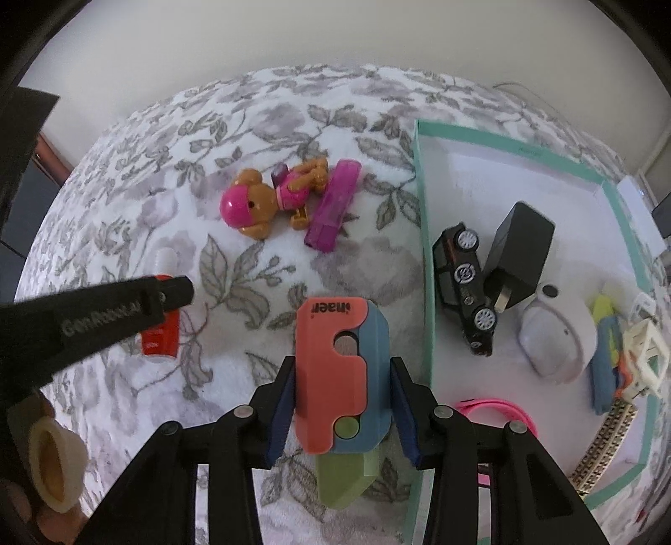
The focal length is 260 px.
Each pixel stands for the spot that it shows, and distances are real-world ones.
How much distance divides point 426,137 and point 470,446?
0.705ft

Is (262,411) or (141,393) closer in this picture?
(262,411)

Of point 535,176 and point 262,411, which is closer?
point 262,411

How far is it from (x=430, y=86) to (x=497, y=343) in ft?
1.032

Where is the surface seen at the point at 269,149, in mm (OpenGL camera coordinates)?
(-66, 138, -208)

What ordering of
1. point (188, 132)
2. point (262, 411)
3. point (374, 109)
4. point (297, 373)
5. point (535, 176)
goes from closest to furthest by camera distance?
point (262, 411) → point (297, 373) → point (535, 176) → point (374, 109) → point (188, 132)

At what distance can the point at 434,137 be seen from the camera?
176 mm

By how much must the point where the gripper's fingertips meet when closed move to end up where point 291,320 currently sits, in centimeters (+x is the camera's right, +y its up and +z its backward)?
(-3.0, 2.1, -2.4)

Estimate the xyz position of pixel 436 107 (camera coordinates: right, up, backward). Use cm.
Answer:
(10.7, 20.9, -21.6)

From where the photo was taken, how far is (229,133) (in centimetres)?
23.1

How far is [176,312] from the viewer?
127 mm

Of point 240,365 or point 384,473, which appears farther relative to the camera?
point 240,365

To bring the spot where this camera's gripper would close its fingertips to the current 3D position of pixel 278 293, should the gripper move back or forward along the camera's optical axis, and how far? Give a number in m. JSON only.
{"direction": "forward", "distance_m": 0.031}

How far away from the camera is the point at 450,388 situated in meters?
0.129

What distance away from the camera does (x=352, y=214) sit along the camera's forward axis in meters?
0.174

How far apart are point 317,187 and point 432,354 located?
13.4 centimetres

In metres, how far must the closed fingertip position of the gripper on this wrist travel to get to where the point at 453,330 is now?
0.068

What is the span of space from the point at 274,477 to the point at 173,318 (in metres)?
0.110

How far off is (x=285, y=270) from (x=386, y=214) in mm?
79

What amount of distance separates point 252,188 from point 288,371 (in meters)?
0.118

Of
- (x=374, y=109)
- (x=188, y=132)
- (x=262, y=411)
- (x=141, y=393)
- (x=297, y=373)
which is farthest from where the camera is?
(x=188, y=132)

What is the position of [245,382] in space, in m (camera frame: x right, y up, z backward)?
(-0.057, -0.052, -0.142)

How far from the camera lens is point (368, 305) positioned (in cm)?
11.1

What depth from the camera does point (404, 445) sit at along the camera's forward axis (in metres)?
0.077

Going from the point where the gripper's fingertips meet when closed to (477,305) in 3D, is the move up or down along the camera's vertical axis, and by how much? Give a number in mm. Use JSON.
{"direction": "up", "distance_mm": 31}

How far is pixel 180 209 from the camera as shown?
0.643ft

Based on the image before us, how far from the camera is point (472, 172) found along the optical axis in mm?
177
